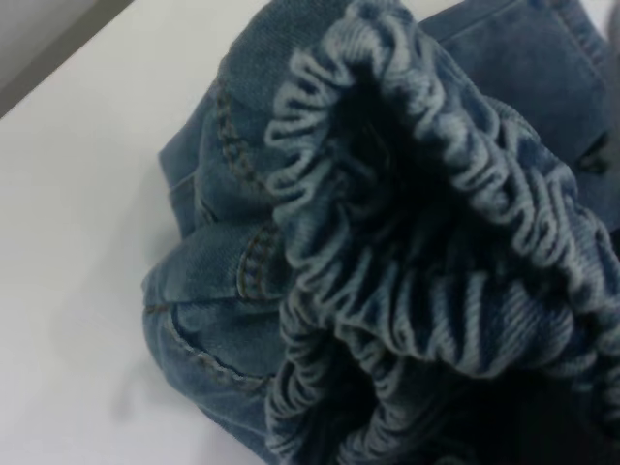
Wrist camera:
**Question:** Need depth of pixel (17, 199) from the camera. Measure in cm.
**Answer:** 30.5 centimeters

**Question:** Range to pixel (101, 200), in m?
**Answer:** 0.312 meters

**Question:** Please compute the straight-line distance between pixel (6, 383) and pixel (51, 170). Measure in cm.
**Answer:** 10.8 centimeters

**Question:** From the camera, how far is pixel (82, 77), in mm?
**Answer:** 324 millimeters

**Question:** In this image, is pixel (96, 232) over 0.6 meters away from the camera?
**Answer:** no

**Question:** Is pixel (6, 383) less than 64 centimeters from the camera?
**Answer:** yes

